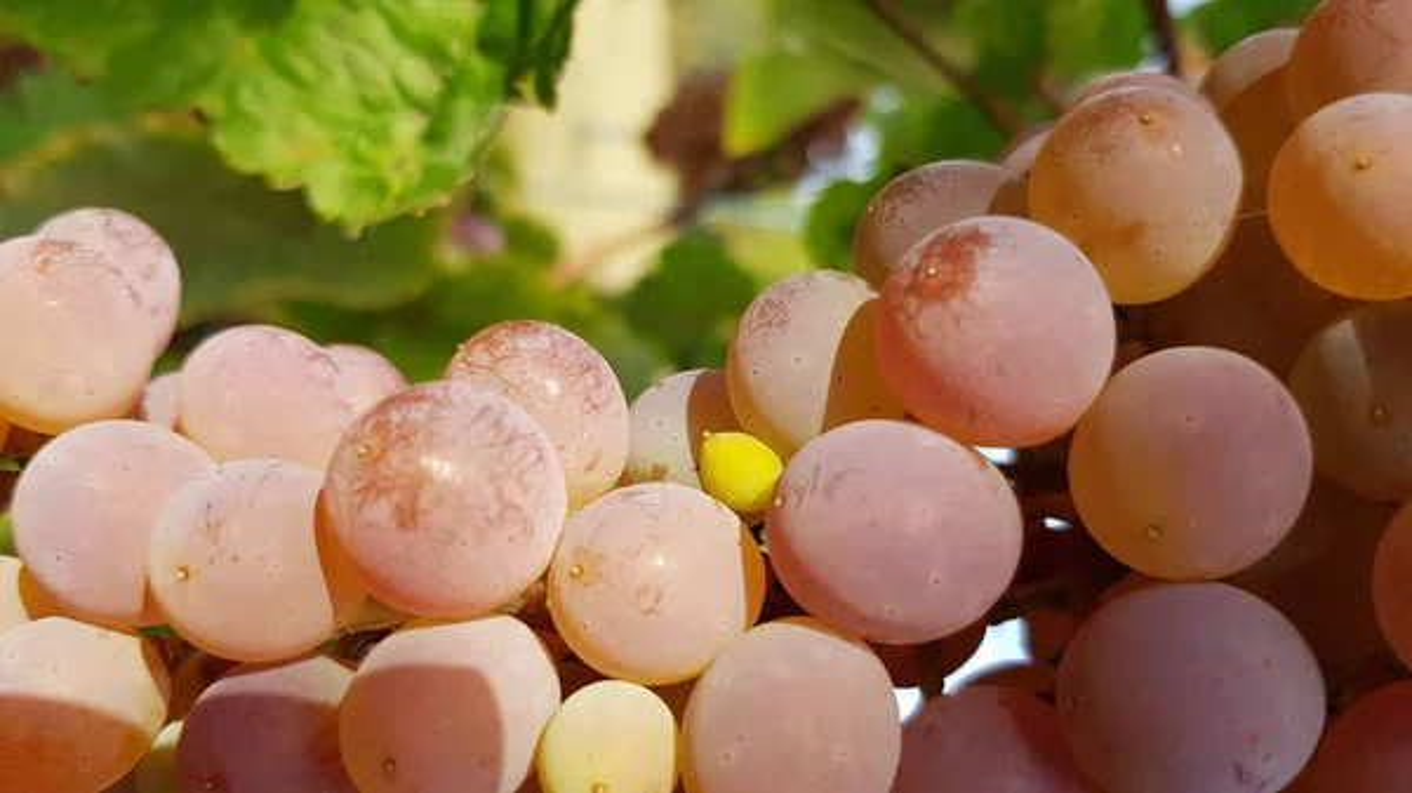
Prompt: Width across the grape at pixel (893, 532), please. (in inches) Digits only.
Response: 0.6

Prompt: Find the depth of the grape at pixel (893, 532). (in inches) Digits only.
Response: 5.5

